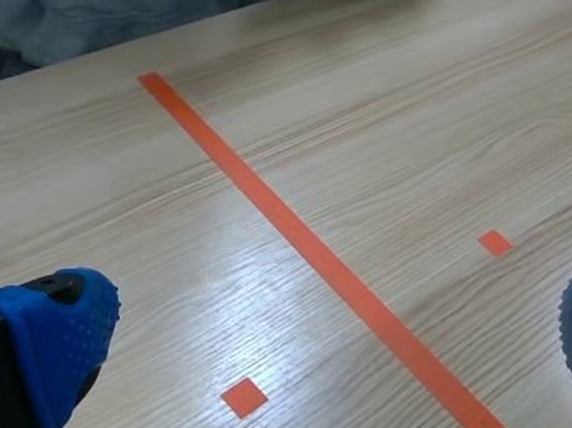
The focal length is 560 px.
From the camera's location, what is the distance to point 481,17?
58.5 centimetres

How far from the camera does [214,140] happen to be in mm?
449

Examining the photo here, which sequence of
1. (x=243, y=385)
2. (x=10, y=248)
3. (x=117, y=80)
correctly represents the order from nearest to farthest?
1. (x=243, y=385)
2. (x=10, y=248)
3. (x=117, y=80)

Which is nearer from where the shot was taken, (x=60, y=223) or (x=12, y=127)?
(x=60, y=223)

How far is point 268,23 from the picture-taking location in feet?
1.861

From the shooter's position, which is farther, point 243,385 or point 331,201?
point 331,201

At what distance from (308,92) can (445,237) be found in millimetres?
186

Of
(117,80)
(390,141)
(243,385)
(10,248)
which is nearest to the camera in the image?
(243,385)

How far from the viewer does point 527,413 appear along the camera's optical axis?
29.9cm

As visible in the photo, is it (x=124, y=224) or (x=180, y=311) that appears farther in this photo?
(x=124, y=224)

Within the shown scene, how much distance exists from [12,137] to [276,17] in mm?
276

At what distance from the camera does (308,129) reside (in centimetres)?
46.1

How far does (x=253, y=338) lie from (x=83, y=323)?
0.790 ft

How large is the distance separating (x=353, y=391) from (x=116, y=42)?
46.1 cm

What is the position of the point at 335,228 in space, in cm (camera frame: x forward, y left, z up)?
(38.9, -3.4, -1.1)

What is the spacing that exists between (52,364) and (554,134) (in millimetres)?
463

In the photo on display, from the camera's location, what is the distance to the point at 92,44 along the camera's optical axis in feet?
1.980

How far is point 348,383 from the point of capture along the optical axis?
0.310 metres

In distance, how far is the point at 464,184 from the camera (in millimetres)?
421

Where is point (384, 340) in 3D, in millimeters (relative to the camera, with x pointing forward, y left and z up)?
(329, -59, -76)

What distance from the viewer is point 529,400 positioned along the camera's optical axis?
0.304 meters

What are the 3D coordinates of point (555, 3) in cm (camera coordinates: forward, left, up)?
(61.0, -28.6, 22.3)
